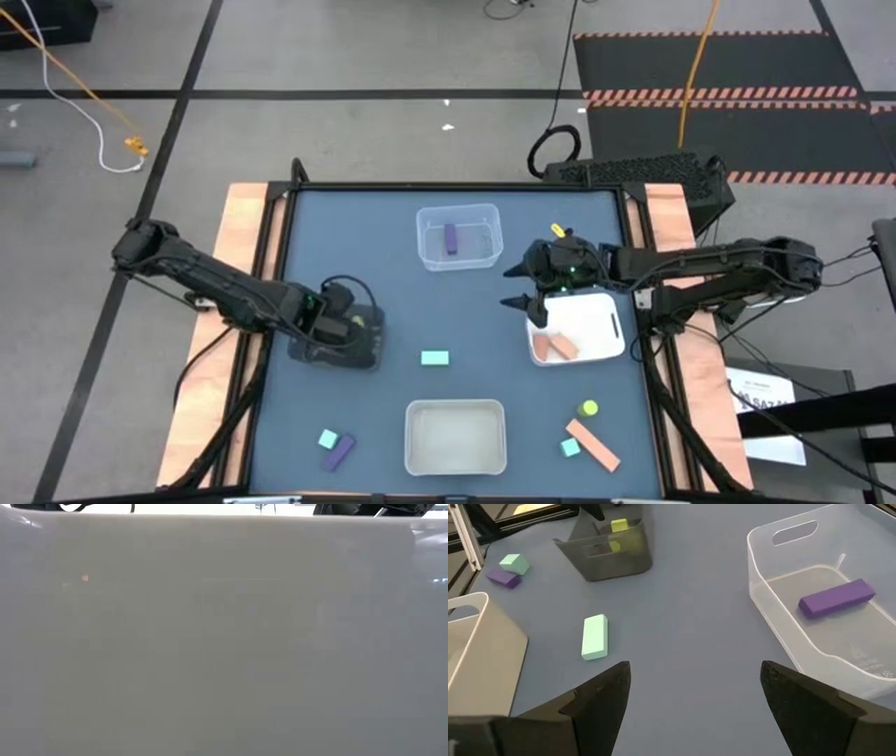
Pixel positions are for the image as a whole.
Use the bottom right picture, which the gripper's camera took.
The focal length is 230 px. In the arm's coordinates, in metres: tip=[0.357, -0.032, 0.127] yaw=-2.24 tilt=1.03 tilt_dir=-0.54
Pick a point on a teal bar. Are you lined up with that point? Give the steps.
Teal bar: pixel (594, 635)
Spot straight below the gripper: (712, 736)
Gap right in the image ≈ -0.136 m
Gap up in the image ≈ 0.118 m
Image right, in the arm's axes = (cos(yaw), sin(yaw)) = (cos(-2.24), sin(-2.24)) = (-0.620, -0.784)
Image up, in the arm's axes = (-sin(yaw), cos(yaw)) = (0.784, -0.620)
Move = gap right · image right + gap up · image up = -0.136 · (-0.620, -0.784) + 0.118 · (0.784, -0.620) = (0.177, 0.033) m
Goal = tip + move = (0.357, -0.032) + (0.177, 0.033) = (0.534, 0.001) m
Length of the move = √(0.177² + 0.033²) = 0.180 m
Lined up (within 0.02 m)? 0.180 ≥ 0.02, so no
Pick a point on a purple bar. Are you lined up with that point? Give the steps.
Purple bar: pixel (837, 598)
Spot straight below the gripper: (712, 736)
Gap right in the image ≈ 0.154 m
Gap up in the image ≈ 0.133 m
Image right, in the arm's axes = (cos(yaw), sin(yaw)) = (cos(-2.24), sin(-2.24)) = (-0.620, -0.784)
Image up, in the arm's axes = (-sin(yaw), cos(yaw)) = (0.784, -0.620)
Move = gap right · image right + gap up · image up = 0.154 · (-0.620, -0.784) + 0.133 · (0.784, -0.620) = (0.009, -0.203) m
Goal = tip + move = (0.357, -0.032) + (0.009, -0.203) = (0.366, -0.235) m
Length of the move = √(0.009² + (-0.203)²) = 0.203 m
Lined up (within 0.02 m)? 0.203 ≥ 0.02, so no
